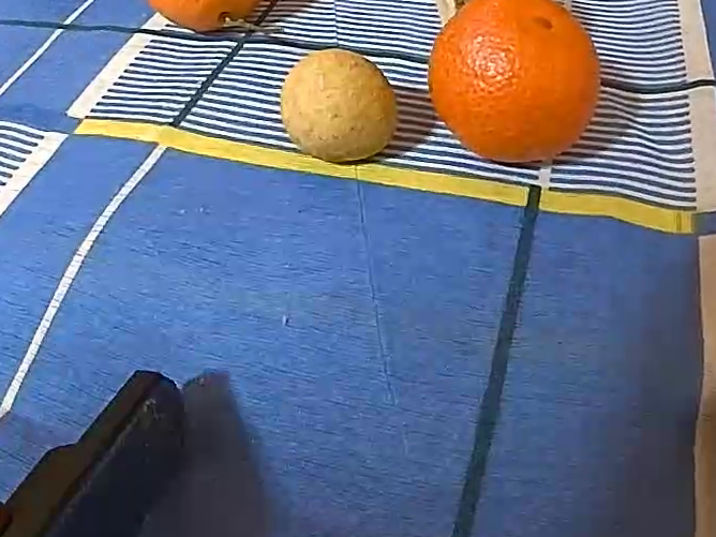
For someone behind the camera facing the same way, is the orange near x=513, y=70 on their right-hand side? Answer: yes
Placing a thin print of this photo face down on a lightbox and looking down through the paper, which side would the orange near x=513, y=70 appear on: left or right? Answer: left
